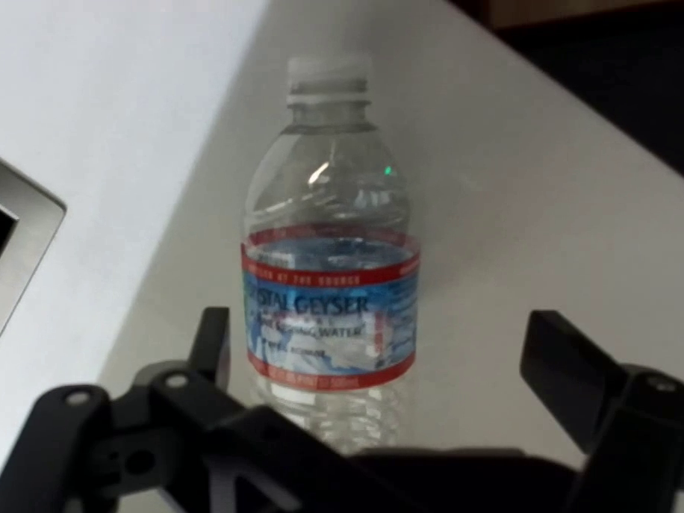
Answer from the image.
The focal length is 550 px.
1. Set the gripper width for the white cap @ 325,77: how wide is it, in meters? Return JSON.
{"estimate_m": 0.014}
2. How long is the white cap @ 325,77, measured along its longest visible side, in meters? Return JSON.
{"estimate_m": 0.025}
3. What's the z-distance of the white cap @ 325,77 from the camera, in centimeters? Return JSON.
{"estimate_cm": 16.9}
